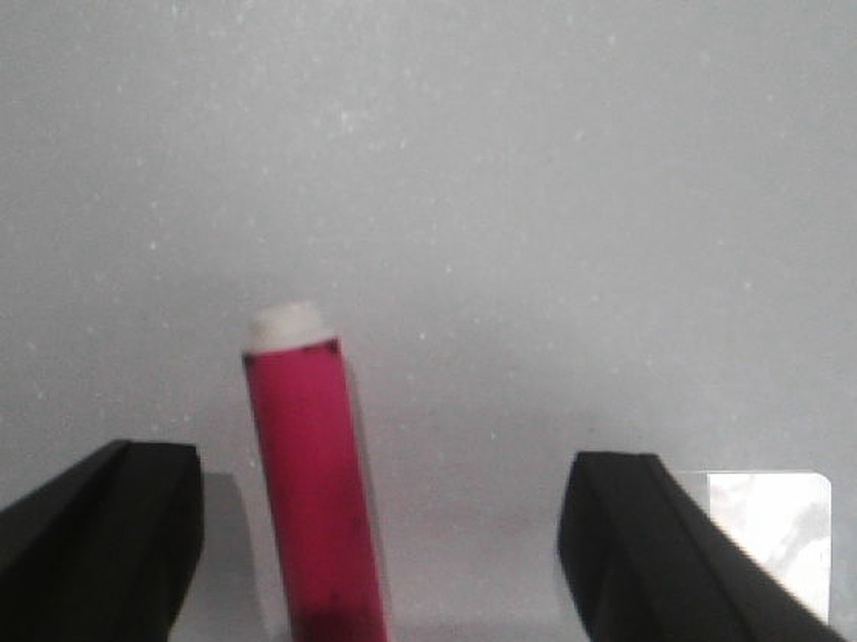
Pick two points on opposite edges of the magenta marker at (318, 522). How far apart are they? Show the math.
Actual span: about 1.5 cm
Edge pixels: (275, 530), (367, 514)
Span in pixels = sqrt((367 - 275)^2 + (530 - 514)^2) = 93 px
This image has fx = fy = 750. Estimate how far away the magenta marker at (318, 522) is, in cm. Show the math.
Depth = focal length * actual span / span in pixels = 750 * 1.5 / 93 = 12.1 cm
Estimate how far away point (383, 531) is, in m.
0.128
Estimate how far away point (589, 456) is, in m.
0.108
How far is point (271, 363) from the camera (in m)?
0.116
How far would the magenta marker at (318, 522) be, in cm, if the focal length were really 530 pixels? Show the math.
Depth = focal length * actual span / span in pixels = 530 * 1.5 / 93 = 8.5 cm
